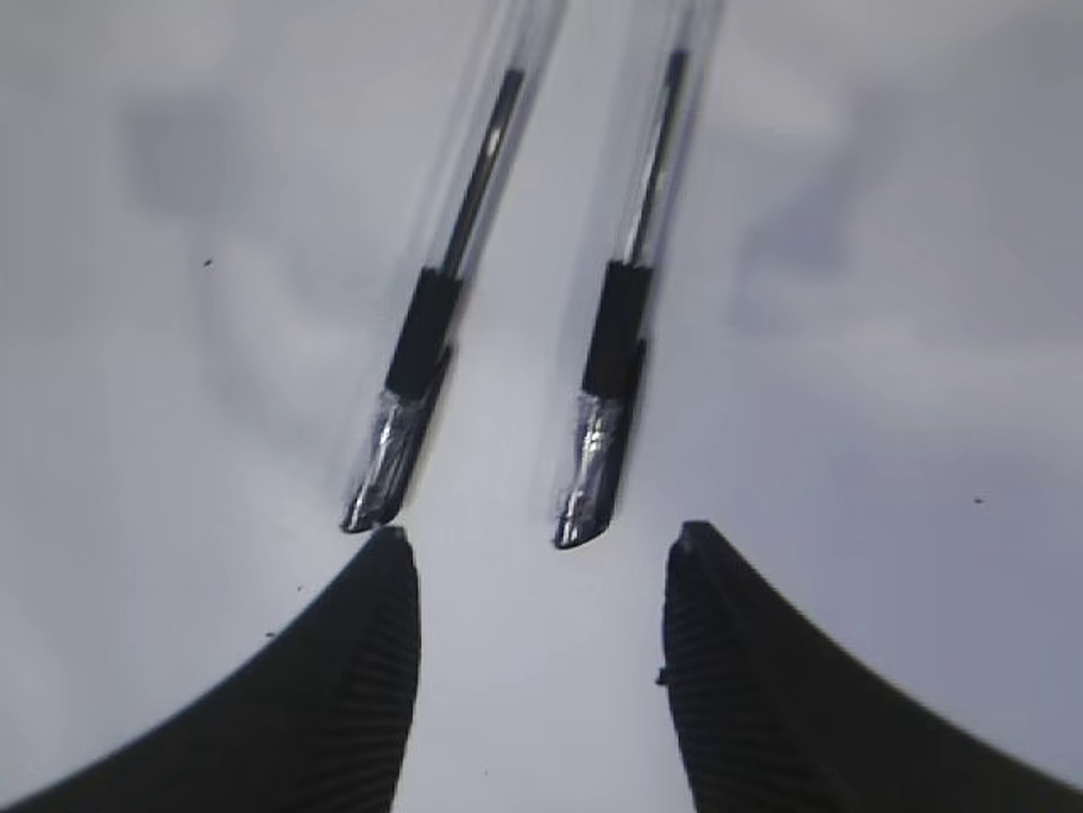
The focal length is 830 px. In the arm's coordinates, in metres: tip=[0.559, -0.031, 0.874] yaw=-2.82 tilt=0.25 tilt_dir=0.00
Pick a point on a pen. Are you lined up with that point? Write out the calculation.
Pen: at (606, 390)
Where the gripper would land: (604, 381)
Gap right in the picture ≈ 0.000 m
Gap up in the picture ≈ -0.002 m
Picture right, in the arm's axes = (cos(yaw), sin(yaw)) = (cos(-2.82), sin(-2.82)) = (-0.949, -0.316)
Picture up, in the arm's axes = (-sin(yaw), cos(yaw)) = (0.316, -0.949)
Move = gap right · picture right + gap up · picture up = 0.000 · (-0.949, -0.316) + (-0.002) · (0.316, -0.949) = (-0.001, 0.002) m
Goal = tip + move = (0.559, -0.031) + (-0.001, 0.002) = (0.558, -0.029) m
Length of the move = √((-0.001)² + 0.002²) = 0.002 m
Lined up (within 0.02 m)? 0.002 < 0.02, so yes
